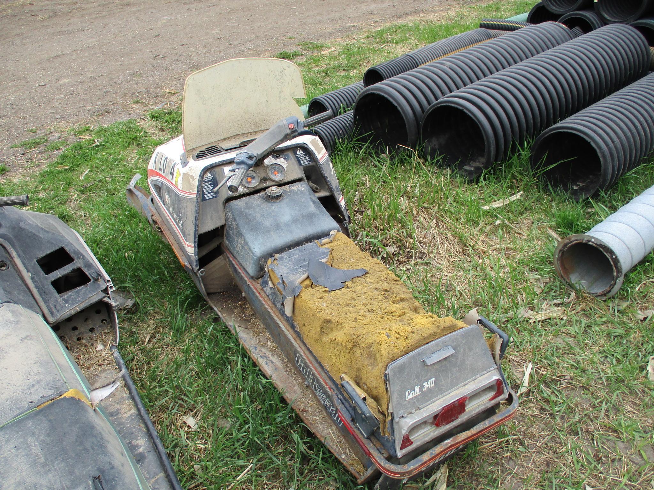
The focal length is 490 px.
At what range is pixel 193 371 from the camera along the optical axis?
3002 millimetres

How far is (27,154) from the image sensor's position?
238 inches

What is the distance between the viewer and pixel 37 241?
2.93m

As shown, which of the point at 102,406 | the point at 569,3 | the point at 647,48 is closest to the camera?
the point at 102,406

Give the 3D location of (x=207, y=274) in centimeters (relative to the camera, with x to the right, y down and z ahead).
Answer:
(-78, 20, 321)

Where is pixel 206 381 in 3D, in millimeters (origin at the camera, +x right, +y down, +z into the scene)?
(-719, 814, 2912)

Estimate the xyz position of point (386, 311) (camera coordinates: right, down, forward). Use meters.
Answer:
(0.27, 0.30, 2.20)

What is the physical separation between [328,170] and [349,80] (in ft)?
14.6

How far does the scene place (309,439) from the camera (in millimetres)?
2535

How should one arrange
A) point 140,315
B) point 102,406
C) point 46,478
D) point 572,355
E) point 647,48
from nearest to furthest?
point 46,478 → point 102,406 → point 572,355 → point 140,315 → point 647,48

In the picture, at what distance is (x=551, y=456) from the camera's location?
243cm

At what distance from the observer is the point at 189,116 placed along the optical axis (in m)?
3.00

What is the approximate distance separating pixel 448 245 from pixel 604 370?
1332mm

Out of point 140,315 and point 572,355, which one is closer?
point 572,355

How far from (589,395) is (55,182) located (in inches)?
207

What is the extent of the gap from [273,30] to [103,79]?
3638mm

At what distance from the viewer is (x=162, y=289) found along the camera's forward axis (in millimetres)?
3590

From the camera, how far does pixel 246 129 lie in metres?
3.24

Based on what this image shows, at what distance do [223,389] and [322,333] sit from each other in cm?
94

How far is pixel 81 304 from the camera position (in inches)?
112

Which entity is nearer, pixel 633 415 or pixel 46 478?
pixel 46 478

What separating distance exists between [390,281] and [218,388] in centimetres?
124

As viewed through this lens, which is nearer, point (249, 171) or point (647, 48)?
point (249, 171)
